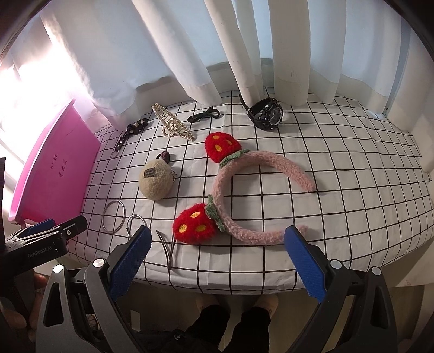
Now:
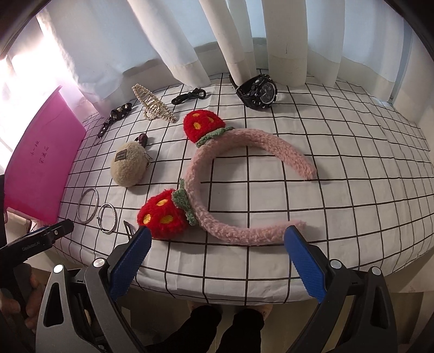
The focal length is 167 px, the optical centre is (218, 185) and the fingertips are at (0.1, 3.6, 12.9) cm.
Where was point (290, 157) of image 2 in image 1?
[295, 174]
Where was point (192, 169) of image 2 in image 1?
[218, 186]
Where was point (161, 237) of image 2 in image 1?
[195, 243]
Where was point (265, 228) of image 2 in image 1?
[277, 231]
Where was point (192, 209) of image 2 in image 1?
[221, 219]
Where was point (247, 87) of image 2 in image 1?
[257, 110]
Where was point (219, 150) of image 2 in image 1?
[237, 169]
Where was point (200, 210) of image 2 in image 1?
[227, 220]
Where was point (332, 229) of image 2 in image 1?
[328, 231]
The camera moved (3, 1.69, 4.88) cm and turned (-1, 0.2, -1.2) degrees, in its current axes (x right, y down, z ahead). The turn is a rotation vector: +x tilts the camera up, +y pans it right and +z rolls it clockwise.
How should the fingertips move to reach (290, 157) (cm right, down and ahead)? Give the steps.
In image 1: (295, 174)
Lens distortion: too large to triangulate
Estimated depth ≈ 19.3 cm
Right of the camera ≈ 9.1 cm
Down from the camera ≈ -3.5 cm
Offset = (right, down, depth) - fingertips = (9.1, -3.5, 19.3) - (0.1, 3.6, 12.9) = (9.0, -7.1, 6.4) cm
If I closed now, would that point be between the fingertips? no
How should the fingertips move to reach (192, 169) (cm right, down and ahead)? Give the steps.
In image 1: (218, 186)
Lens distortion: small
Without the rotation = (218, 186) rotated by (1, -0.2, 1.2) degrees = (217, 183)
Parallax in x = 217 - 192 = 25 px
Pixels from centre = 217 - 218 = -1 px
Depth = (focal length * move right - pixels from centre * move ahead) / parallax = (167 * 3 - (-1) * 4.88) / 25 = (501 - (-4.88)) / 25 = 505.88 / 25 = 20.2 cm
Right of the camera = (x - centre x) * depth / focal length = (192 - 218) * 20.2 / 167 = -3.1 cm
Down from the camera = (y - centre y) * depth / focal length = (169 - 185) * 20.2 / 167 = -1.9 cm
Offset = (right, down, depth) - fingertips = (-3.1, -1.9, 20.2) - (0.1, 3.6, 12.9) = (-3.2, -5.5, 7.3) cm
If I closed now, would that point be between the fingertips? no
